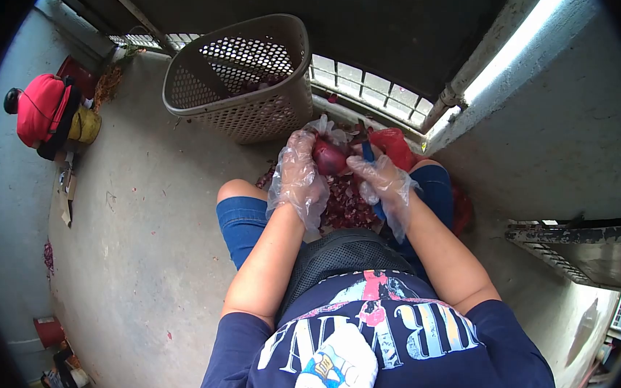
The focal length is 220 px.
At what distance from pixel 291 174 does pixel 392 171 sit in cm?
14.6

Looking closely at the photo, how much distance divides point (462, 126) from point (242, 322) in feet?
2.15

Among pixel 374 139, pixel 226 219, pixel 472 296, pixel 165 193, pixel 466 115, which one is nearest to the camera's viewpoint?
pixel 472 296

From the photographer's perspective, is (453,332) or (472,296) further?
(472,296)

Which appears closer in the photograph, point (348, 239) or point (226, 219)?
point (348, 239)

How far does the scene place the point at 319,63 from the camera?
0.92 meters

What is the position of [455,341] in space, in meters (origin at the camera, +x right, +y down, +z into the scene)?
(0.137, 0.141, 0.144)

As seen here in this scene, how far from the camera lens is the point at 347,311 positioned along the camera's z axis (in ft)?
0.74

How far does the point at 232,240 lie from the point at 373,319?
0.31 metres

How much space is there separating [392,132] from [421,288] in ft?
1.70

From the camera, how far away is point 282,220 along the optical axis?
0.30 m

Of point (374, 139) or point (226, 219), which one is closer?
point (226, 219)

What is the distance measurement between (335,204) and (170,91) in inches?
26.21

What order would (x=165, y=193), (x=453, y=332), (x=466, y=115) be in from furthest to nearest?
1. (x=165, y=193)
2. (x=466, y=115)
3. (x=453, y=332)

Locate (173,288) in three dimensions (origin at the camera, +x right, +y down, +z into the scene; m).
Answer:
(-0.673, 0.455, 0.866)

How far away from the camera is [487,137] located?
40.0cm

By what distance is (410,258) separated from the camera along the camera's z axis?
0.35 m

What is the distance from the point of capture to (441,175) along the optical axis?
1.458ft

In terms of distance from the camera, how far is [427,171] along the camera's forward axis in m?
0.45

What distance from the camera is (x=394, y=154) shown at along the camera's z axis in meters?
0.63

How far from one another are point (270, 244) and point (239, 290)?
0.274ft

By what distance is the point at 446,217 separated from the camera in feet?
1.46

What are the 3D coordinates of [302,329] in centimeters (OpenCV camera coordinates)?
(-0.9, 14.5, 20.8)
